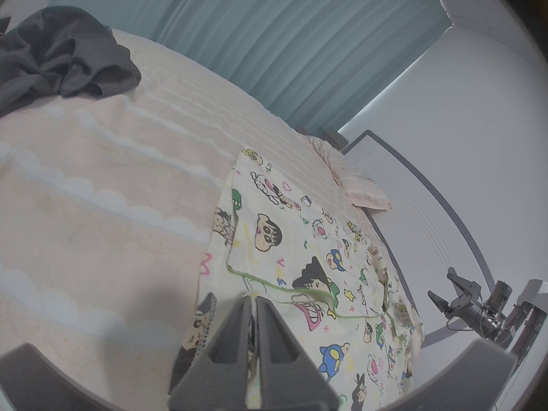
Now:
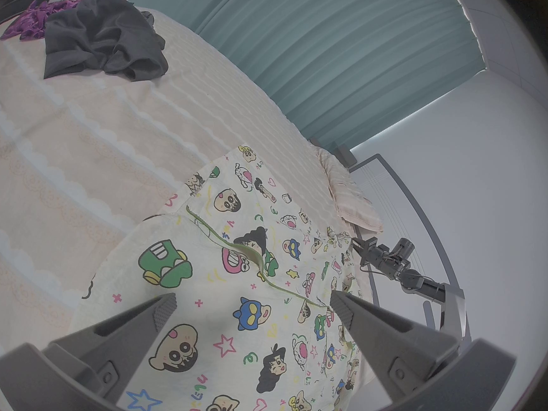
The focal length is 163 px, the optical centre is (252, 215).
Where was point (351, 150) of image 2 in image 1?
[339, 132]
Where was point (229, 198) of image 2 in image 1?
[265, 229]
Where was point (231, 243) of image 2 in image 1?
[290, 289]
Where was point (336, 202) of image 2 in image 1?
[344, 189]
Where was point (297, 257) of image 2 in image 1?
[341, 269]
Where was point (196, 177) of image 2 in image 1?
[220, 215]
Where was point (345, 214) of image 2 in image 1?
[354, 199]
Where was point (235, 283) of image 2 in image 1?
[310, 336]
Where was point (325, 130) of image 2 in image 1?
[309, 116]
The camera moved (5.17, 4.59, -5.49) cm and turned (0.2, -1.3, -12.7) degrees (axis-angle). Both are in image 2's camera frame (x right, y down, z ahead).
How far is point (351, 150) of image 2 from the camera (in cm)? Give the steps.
In image 1: (339, 132)
Lens distortion: too large to triangulate
Estimated depth ≈ 144.7 cm
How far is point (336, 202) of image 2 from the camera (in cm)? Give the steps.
In image 1: (344, 189)
Lens distortion: too large to triangulate
Estimated depth ≈ 78.3 cm
